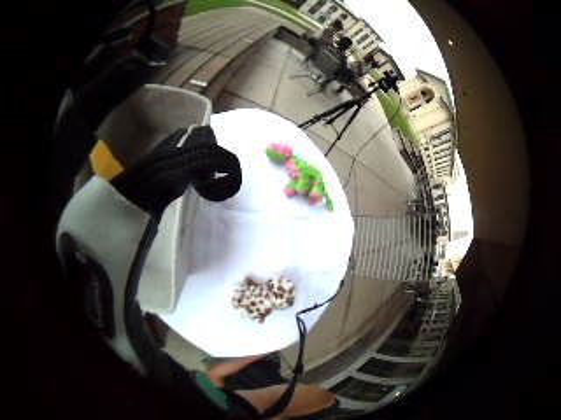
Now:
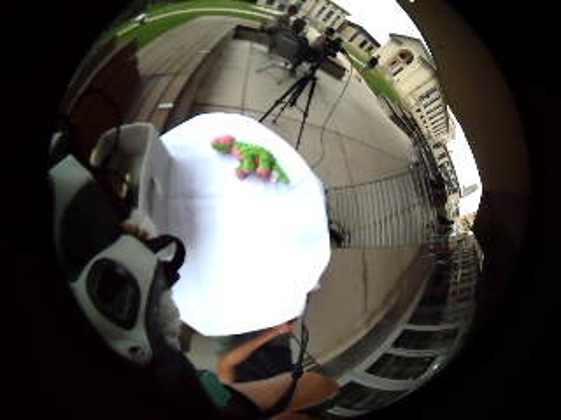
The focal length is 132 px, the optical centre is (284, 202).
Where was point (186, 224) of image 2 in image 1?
[218, 237]
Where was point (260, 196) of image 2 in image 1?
[301, 219]
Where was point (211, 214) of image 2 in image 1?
[250, 230]
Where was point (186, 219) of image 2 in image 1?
[218, 232]
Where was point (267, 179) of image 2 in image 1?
[312, 203]
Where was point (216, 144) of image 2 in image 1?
[272, 151]
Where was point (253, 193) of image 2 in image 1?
[295, 215]
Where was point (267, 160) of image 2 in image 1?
[320, 184]
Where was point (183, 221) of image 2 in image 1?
[214, 233]
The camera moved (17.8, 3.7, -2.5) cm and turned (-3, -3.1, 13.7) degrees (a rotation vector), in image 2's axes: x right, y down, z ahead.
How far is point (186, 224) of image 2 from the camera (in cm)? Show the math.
Same point in image 1: (218, 237)
Lens distortion: too large to triangulate
Depth by eye ≈ 35.0 cm
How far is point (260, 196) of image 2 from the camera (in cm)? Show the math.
Same point in image 1: (301, 219)
Lens distortion: small
Corrected for the turn = (301, 219) rotated by (3, 3.1, -13.7) degrees = (311, 207)
Disparity in x = 311 − 260 = 51 px
Pixels from centre = 311 − 284 = 27 px
Depth = (focal length × move right − pixels from centre × move ahead) ÷ disparity = (132 × 17.8 − 27 × (-2.5)) ÷ 51 = (2349.6 − (-67.5)) ÷ 51 = 2417.1 ÷ 51 = 47.4 cm
